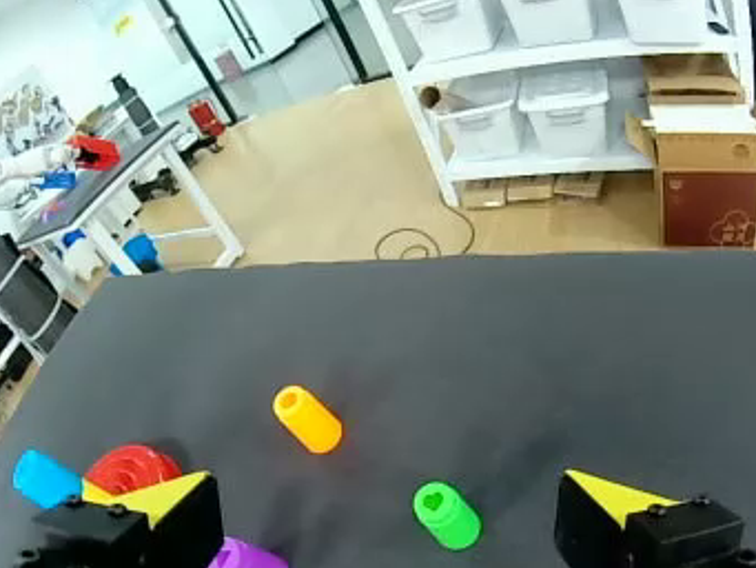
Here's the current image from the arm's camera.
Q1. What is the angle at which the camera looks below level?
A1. 37°

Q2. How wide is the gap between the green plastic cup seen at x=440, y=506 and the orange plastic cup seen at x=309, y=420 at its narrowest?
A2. 11.4 centimeters

